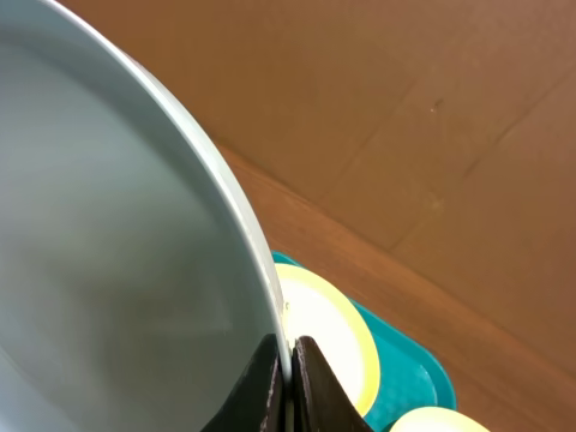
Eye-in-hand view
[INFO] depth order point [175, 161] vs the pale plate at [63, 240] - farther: The pale plate at [63, 240]
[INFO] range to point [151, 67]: 60.2 cm
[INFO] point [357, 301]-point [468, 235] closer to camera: Point [357, 301]
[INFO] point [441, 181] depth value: 57.8 cm
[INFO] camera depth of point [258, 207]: 55.8 cm
